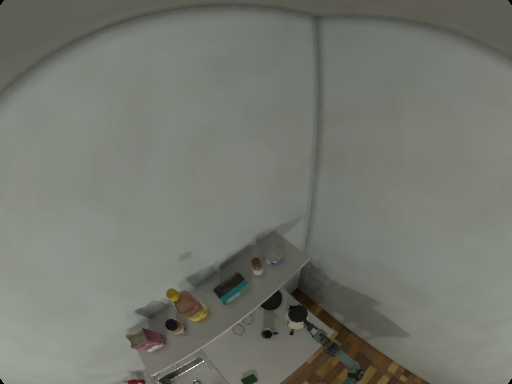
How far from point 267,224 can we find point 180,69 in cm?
73.4

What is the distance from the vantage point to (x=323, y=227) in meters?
1.150

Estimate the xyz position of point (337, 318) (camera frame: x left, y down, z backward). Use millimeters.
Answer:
(-926, 1437, -1701)

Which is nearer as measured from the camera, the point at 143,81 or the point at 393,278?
the point at 143,81

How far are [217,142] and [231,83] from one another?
0.168m

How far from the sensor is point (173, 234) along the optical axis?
1.804 feet

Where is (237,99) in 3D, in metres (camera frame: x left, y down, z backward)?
(0.051, -0.255, -0.483)

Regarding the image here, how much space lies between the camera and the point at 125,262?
46.2 centimetres

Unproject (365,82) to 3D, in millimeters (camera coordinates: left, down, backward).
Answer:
(-383, -383, -514)

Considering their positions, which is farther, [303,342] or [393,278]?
[303,342]

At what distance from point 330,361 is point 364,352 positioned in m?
0.409

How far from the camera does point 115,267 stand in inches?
17.37

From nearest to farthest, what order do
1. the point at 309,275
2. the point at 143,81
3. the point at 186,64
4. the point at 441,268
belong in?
1. the point at 143,81
2. the point at 186,64
3. the point at 441,268
4. the point at 309,275

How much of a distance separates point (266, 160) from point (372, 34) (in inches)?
23.54

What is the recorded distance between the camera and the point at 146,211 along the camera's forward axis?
45.3cm

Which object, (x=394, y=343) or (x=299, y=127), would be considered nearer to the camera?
(x=299, y=127)

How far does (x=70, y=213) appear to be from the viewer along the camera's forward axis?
298 mm

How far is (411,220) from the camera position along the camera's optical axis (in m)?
0.617

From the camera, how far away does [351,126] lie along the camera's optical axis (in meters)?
0.664

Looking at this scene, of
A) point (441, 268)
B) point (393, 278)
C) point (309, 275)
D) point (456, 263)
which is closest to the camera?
point (456, 263)

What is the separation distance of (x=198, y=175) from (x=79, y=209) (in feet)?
1.116

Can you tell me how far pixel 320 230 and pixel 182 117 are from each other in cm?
107.5

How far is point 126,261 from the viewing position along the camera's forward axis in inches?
18.24
